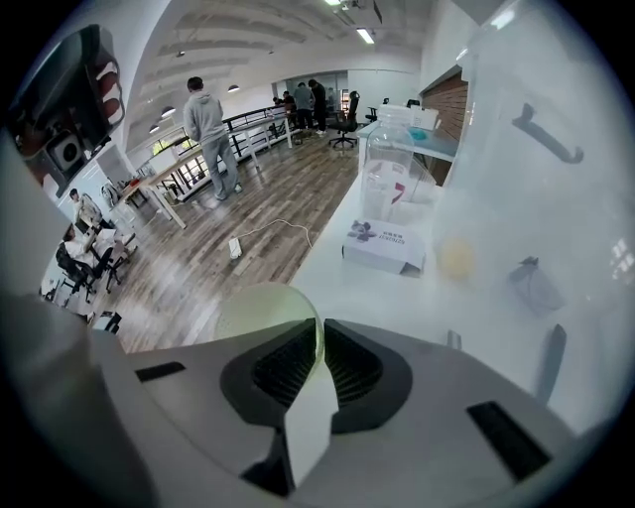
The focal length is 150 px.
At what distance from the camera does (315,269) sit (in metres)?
0.235

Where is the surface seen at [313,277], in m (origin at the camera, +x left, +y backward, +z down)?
(0.009, -0.226, 0.043)

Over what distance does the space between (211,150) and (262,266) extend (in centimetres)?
164.9

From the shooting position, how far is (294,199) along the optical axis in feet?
5.878

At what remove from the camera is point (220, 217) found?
1720mm

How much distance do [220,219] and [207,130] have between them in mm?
1141

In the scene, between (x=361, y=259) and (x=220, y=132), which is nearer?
(x=361, y=259)

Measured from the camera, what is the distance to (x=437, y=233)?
10.22 inches

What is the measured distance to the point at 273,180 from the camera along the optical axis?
2.146 m

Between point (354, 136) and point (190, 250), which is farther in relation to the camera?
point (354, 136)

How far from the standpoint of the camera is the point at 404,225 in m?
0.282

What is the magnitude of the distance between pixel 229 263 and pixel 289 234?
639mm

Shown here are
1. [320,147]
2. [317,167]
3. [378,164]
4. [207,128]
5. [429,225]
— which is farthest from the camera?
[320,147]

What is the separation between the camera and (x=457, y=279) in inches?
7.73

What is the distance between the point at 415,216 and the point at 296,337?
13.23 inches

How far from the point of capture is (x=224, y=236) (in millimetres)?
1510

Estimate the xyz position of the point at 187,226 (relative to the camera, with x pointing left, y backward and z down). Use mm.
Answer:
(1859, -1697, -313)

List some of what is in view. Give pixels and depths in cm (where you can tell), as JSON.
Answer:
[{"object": "clear jar", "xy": [388, 168]}, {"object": "small box", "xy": [386, 246], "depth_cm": 21.4}, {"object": "pale green cup", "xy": [261, 310]}]
